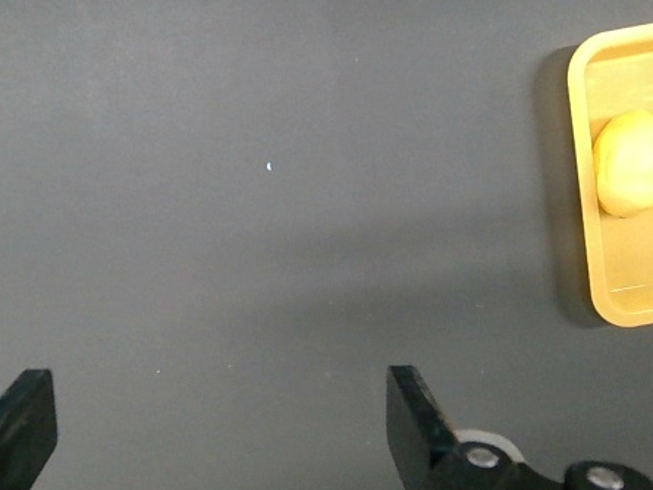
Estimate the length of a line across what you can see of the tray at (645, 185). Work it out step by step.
Actual size ≈ 26.1 cm
Opposite edges: (645, 25), (645, 323)
Size in the image = 323 - 25 = 298 px
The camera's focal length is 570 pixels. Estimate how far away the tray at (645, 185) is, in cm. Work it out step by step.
Distance = focal length · actual size / size in the image = 570 · 26.1 / 298 = 49.9 cm
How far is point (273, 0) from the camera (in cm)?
49.8
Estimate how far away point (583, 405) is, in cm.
54.4
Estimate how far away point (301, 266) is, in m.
0.525
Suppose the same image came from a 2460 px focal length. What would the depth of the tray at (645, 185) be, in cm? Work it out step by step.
Distance = focal length · actual size / size in the image = 2460 · 26.1 / 298 = 215.5 cm
